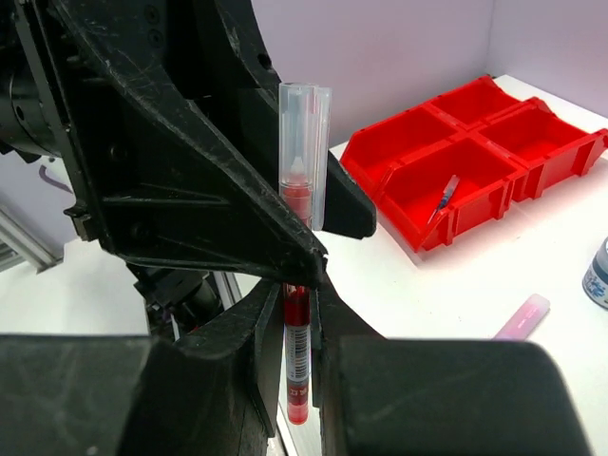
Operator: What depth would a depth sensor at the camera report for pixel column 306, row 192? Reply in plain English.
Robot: It's about 112mm away.
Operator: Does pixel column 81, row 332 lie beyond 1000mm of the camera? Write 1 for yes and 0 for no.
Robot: 0
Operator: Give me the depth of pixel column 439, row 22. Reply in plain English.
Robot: The camera is 737mm from pixel column 439, row 22.
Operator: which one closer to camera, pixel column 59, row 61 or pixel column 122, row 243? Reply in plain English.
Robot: Pixel column 59, row 61, by the look of it.
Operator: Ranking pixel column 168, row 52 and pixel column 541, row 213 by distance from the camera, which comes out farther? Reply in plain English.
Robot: Pixel column 541, row 213 is the more distant one.
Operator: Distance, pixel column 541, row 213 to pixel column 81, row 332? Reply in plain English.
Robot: ~704mm
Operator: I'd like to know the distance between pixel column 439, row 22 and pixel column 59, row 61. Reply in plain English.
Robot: Roughly 794mm.
